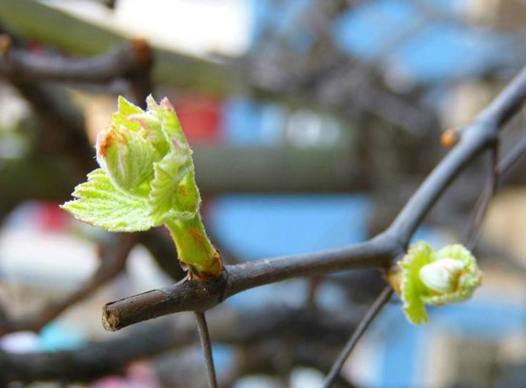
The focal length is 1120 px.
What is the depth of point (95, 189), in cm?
19.1
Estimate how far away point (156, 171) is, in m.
0.176
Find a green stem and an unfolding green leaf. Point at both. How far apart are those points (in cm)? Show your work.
Green stem: at (195, 247), depth ≈ 19.0 cm
Unfolding green leaf: at (108, 206), depth ≈ 18.9 cm
Difference across the image ≈ 1.6 cm
Depth difference = 19.0 - 18.9 = 0.1 cm
Total distance = √(difference across the image² + depth difference²) = √(1.6² + 0.1²) = 1.6 cm
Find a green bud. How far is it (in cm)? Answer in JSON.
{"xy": [148, 183], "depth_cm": 18.3}
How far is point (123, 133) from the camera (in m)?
0.174
